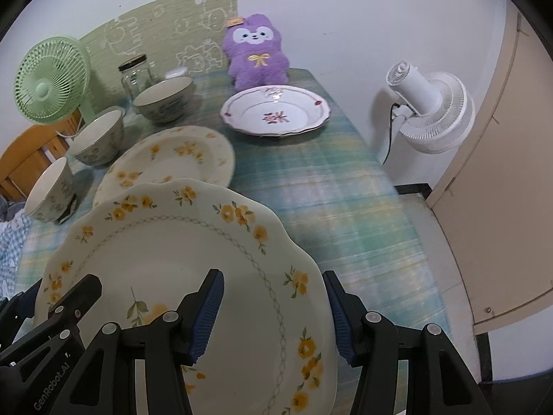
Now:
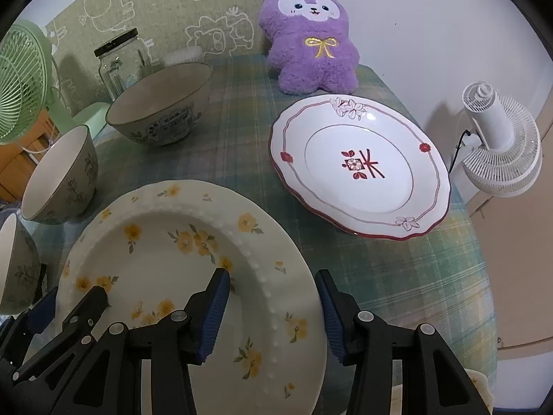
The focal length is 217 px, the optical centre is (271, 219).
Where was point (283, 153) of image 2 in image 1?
[226, 113]
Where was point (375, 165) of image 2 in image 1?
[284, 117]
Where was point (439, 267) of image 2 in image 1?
[326, 159]
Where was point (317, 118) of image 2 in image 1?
[251, 99]
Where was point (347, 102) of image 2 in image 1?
[271, 88]
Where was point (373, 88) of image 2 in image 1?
[302, 81]
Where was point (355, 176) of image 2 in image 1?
[269, 123]
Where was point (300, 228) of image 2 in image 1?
[235, 146]
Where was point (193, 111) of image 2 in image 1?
[183, 99]
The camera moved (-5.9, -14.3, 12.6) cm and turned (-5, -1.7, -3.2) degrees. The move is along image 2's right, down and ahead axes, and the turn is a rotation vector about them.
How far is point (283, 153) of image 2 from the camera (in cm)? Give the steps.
In image 1: (226, 113)
Lens distortion: too large to triangulate
Estimated depth ≈ 16.5 cm
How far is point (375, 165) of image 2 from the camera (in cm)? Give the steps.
In image 1: (284, 117)
Lens distortion: too large to triangulate
Estimated depth ≈ 19.0 cm
